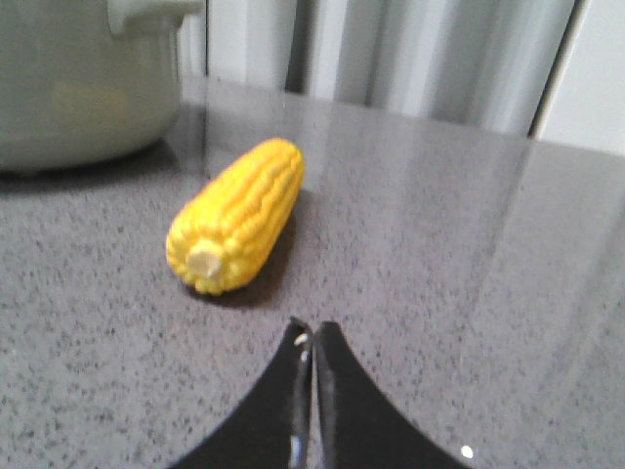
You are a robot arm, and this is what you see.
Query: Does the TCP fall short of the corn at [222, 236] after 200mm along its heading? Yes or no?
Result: no
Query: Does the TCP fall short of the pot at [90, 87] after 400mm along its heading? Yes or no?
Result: no
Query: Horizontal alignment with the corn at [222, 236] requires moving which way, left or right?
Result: That's left.
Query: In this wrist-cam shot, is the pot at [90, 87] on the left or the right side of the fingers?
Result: From what I can see, left.
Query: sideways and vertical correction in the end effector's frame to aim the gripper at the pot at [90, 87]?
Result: Shift 141mm to the left and 45mm up.
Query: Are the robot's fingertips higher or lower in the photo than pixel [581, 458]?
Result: In the photo, the robot's fingertips appear higher than pixel [581, 458].
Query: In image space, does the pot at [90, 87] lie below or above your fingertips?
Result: In the camera image, the pot at [90, 87] is above the fingertips.
